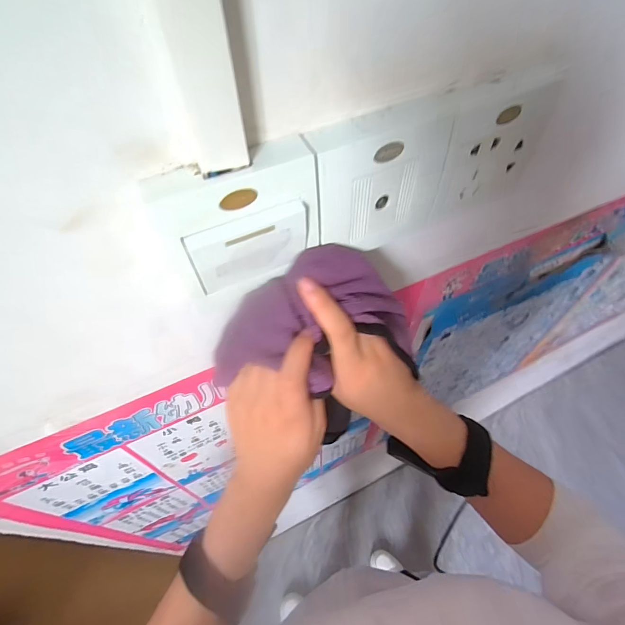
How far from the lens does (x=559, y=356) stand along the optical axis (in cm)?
142.7

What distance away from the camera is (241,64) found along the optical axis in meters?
0.161

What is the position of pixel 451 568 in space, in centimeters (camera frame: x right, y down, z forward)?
(43.2, 79.6, 115.1)

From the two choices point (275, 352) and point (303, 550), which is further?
point (303, 550)

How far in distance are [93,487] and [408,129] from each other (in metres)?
0.446

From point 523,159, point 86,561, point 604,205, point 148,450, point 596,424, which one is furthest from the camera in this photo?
point 596,424

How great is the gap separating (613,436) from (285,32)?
175.4 centimetres

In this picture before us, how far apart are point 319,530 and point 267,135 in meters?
1.351

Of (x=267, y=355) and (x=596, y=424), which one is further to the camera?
(x=596, y=424)

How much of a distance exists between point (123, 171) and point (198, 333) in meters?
0.132

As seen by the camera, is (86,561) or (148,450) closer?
(148,450)

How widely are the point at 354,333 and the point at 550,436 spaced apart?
148.2 centimetres

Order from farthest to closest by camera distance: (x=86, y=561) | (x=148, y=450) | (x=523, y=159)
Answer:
(x=86, y=561) → (x=148, y=450) → (x=523, y=159)

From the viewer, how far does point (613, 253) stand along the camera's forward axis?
1.932ft

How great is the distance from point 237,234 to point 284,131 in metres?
0.059

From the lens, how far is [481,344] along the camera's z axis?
63.5 centimetres

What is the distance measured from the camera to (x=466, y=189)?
0.857 ft

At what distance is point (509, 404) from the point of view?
1435mm

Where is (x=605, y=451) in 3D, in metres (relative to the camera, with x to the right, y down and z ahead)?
(1.074, 0.509, 1.354)

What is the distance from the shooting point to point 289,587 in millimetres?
1194

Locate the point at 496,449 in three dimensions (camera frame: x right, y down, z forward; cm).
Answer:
(17.1, 12.7, 34.5)

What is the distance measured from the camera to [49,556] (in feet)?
2.197

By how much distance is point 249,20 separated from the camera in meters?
0.151
